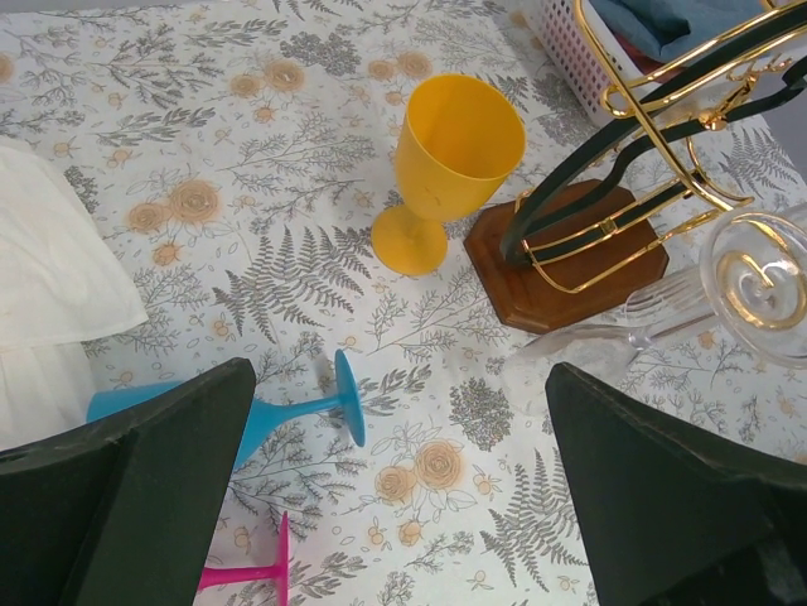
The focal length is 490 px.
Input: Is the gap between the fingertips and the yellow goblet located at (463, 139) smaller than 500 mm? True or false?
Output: True
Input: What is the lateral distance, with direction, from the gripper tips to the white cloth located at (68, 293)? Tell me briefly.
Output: 252 mm to the left or so.
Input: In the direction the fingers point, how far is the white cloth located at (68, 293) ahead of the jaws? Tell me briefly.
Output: Around 164 mm forward.
